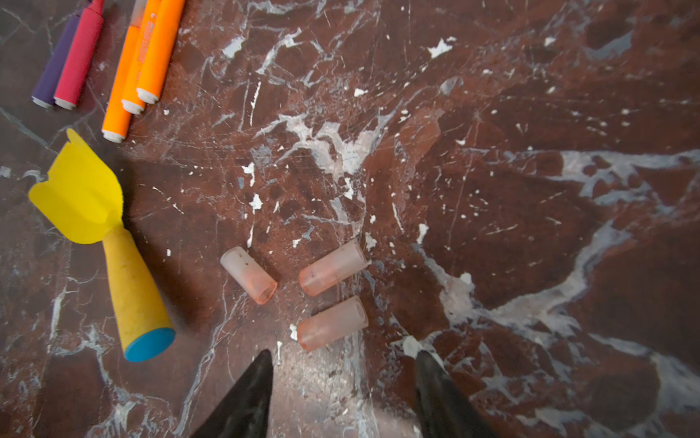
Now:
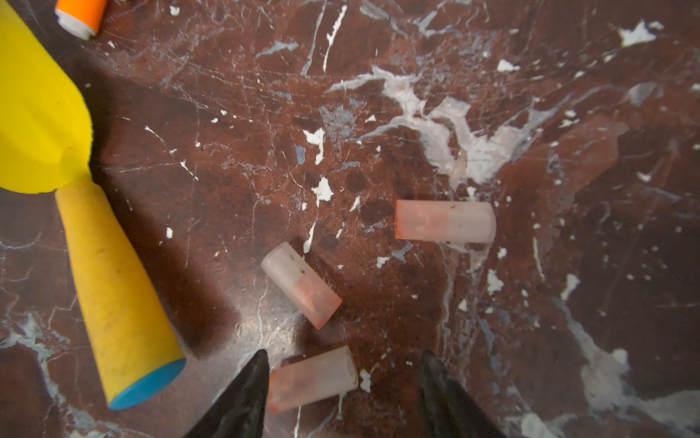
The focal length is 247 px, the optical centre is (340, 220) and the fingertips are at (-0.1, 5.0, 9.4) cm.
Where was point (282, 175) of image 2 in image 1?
[231, 198]
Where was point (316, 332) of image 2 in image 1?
[258, 303]
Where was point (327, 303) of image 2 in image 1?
[262, 283]
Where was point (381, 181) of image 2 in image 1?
[290, 187]
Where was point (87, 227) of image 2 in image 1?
[117, 255]
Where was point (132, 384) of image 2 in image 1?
[136, 339]
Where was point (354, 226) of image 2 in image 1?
[276, 222]
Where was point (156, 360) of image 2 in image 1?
[151, 325]
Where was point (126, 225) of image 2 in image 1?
[144, 253]
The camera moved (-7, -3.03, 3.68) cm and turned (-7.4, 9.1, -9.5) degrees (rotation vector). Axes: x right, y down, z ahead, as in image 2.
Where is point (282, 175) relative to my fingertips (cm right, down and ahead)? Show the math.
In image 1: (231, 198)
Lens distortion: small
Corrected for the turn = (231, 198) rotated by (7.4, -9.1, 9.5) degrees = (185, 138)
Parallax in x = 185 - 282 = -97 px
Pixels from centre = 185 - 340 = -155 px
Depth = (focal length * move right - pixels from centre * move ahead) / parallax = (247 * (-7) - (-155) * 3.68) / (-97) = (-1729 - (-570.4)) / (-97) = -1158.6 / (-97) = 11.9 cm
Right of the camera = (x - centre x) * depth / focal length = (282 - 340) * 11.9 / 247 = -2.8 cm
Down from the camera = (y - centre y) * depth / focal length = (175 - 220) * 11.9 / 247 = -2.2 cm
From the fingertips = (right, down, depth) - fingertips = (-2.8, -2.2, 11.9) - (-0.1, 5.0, 9.4) = (-2.7, -7.2, 2.5) cm
Between the fingers? no
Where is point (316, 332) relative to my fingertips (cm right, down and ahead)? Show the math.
In image 1: (258, 303)
Lens distortion: small
Corrected for the turn = (258, 303) rotated by (7.4, -9.1, 9.5) degrees = (204, 255)
Parallax in x = 204 - 316 = -112 px
Pixels from centre = 204 - 340 = -136 px
Depth = (focal length * move right - pixels from centre * move ahead) / parallax = (247 * (-7) - (-136) * 3.68) / (-112) = (-1729 - (-500.48)) / (-112) = -1228.52 / (-112) = 11.0 cm
Right of the camera: about -1.1 cm
Down from the camera: about 4.7 cm
From the fingertips = (right, down, depth) - fingertips = (-1.1, 4.7, 11.0) - (-0.1, 5.0, 9.4) = (-1.0, -0.3, 1.6) cm
Between the fingers? no
